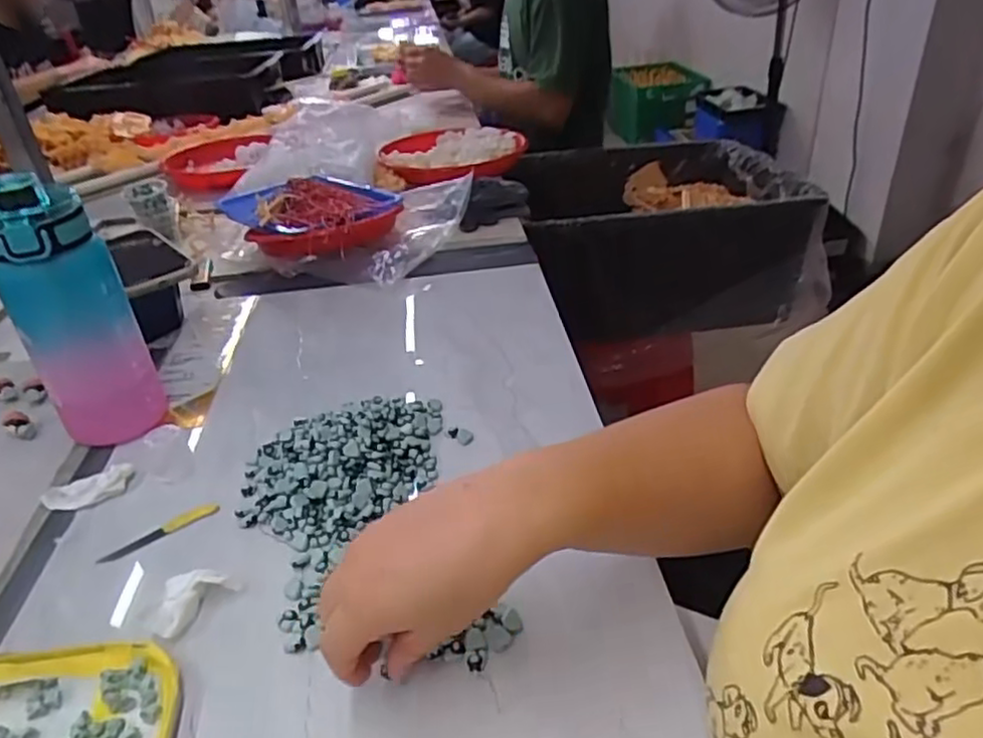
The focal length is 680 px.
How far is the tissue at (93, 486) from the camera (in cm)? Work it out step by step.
Edges: (42, 505), (135, 470)
Real size ≈ 7.4 cm
Size in the image = √((135 − 42)² + (505 − 470)²) = 99 px
Distance from the camera = focal length × real size ÷ size in the image = 680 × 7.4 ÷ 99 = 50.8 cm
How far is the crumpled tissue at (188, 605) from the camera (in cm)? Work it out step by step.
Edges: (151, 633), (225, 574)
Real size ≈ 5.7 cm
Size in the image = √((225 − 151)² + (633 − 574)²) = 95 px
Distance from the camera = focal length × real size ÷ size in the image = 680 × 5.7 ÷ 95 = 40.8 cm
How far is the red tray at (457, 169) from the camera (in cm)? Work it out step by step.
Edges: (382, 163), (527, 143)
Real size ≈ 24.8 cm
Size in the image = √((527 − 382)² + (163 − 143)²) = 146 px
Distance from the camera = focal length × real size ÷ size in the image = 680 × 24.8 ÷ 146 = 115.5 cm
